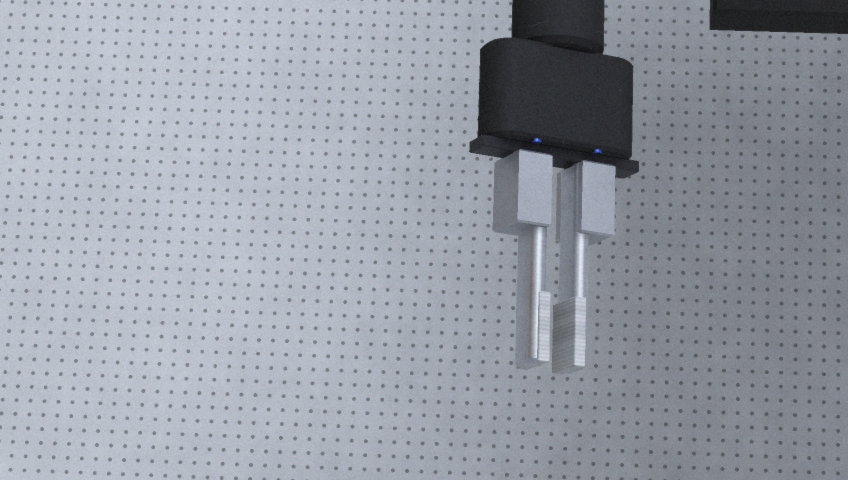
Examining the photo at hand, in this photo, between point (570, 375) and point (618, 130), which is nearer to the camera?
point (618, 130)

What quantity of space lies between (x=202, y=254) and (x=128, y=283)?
0.204ft

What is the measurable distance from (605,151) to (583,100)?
27 mm

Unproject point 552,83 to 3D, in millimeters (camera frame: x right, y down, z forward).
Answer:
(63, -76, 1203)

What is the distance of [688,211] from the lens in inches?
75.91

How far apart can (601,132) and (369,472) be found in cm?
72.5

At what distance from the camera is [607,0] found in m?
1.976

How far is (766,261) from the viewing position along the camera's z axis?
1915 mm

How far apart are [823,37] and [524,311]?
844mm

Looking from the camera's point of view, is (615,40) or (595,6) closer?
(595,6)

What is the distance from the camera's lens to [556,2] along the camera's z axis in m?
1.209

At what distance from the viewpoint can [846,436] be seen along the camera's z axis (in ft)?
6.159

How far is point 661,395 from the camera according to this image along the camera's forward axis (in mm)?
1891

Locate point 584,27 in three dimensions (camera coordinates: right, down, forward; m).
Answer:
(0.079, -0.104, 1.209)

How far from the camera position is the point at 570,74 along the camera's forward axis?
1209mm

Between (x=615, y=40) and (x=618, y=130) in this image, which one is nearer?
(x=618, y=130)

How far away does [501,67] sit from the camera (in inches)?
47.13

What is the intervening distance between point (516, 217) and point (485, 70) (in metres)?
0.077

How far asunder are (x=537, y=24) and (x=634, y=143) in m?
0.744

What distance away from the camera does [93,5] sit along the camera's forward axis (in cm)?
199.3

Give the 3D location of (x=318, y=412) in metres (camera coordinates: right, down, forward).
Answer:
(-0.081, 0.133, 1.898)
